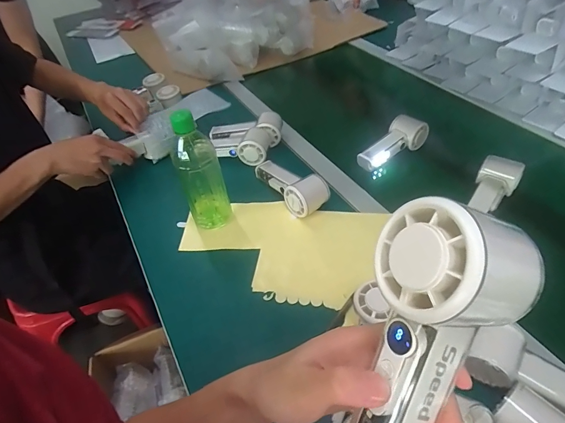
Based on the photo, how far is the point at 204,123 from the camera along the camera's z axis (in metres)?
0.753

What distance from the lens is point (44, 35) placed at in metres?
1.543

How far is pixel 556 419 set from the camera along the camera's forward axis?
1.109ft

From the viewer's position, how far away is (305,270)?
52.3cm

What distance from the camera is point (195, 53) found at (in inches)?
42.50

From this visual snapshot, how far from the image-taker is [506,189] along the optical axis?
59.0 cm

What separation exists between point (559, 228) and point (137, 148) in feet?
3.843

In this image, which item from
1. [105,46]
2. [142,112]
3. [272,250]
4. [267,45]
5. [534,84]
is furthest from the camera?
[105,46]

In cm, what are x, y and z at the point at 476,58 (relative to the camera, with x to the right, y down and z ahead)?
(46.4, -36.7, 86.1)

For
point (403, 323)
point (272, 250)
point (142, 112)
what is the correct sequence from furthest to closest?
point (142, 112) → point (272, 250) → point (403, 323)

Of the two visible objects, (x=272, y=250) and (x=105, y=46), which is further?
(x=105, y=46)

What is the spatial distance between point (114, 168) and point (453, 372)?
684mm

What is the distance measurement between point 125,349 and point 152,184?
1.280 ft

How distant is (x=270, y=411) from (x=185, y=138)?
1.388 feet

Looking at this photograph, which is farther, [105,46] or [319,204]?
[105,46]

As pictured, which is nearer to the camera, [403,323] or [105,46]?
[403,323]

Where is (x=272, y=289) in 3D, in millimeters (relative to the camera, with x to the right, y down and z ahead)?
(-15, 112, 518)

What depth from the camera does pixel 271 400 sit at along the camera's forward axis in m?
0.214

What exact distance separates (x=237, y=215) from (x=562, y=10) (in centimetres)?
72.0

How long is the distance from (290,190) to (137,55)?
2.938 feet

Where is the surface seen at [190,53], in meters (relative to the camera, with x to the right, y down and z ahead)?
(-0.277, -0.477, 1.088)

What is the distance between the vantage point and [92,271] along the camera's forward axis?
0.741 metres

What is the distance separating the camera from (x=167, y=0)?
137.8 cm
